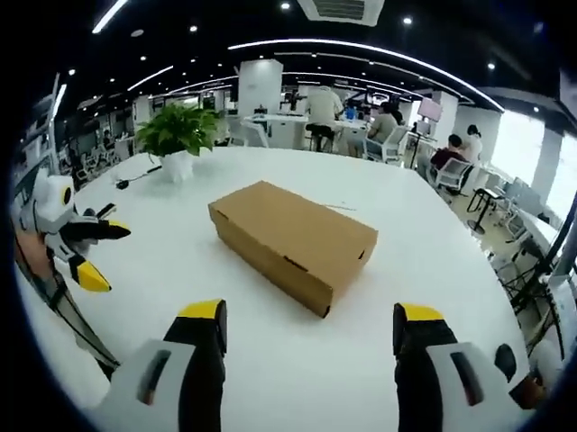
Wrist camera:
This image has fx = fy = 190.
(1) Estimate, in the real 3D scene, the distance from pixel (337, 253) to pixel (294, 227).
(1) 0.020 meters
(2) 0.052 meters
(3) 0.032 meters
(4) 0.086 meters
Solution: (4)
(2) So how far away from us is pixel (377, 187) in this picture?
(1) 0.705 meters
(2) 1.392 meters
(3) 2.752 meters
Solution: (1)
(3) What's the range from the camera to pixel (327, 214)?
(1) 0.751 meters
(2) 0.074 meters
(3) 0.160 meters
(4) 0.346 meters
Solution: (4)
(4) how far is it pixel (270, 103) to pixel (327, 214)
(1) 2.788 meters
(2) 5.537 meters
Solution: (2)
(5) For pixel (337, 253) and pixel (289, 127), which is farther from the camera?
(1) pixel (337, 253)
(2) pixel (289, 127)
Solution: (2)
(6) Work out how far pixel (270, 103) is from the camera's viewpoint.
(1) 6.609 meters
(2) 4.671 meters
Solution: (2)
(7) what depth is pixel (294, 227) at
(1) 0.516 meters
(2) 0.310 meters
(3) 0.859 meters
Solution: (2)
